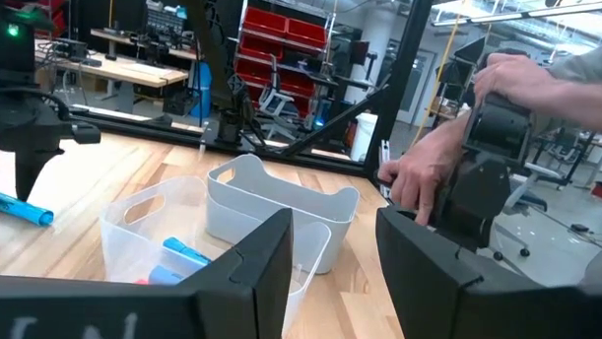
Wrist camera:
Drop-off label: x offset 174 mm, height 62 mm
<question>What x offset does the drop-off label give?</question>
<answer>174 mm</answer>
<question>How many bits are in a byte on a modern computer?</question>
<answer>Eight bits</answer>
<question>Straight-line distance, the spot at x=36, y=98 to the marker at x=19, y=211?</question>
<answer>From the spot at x=36, y=98 to the marker at x=19, y=211 it is 13 centimeters.</answer>
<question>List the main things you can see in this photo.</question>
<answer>Plastic bins, blue objects, black grippers, hands, wooden table, red shelving, chairs</answer>
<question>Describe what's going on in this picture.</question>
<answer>Black gripper fingers point toward two plastic bins on a wooden table while a person's hands hold a black device on the right, with a workshop or lab behind.</answer>
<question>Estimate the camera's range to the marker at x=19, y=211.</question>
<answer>The camera is separated from the marker at x=19, y=211 by 37 centimeters.</answer>
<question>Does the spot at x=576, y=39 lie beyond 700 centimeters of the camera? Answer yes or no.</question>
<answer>No.</answer>
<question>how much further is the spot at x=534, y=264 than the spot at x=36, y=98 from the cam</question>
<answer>Depth-wise, the spot at x=534, y=264 exceeds the spot at x=36, y=98 by 220 centimeters.</answer>
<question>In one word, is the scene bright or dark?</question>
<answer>Bright</answer>
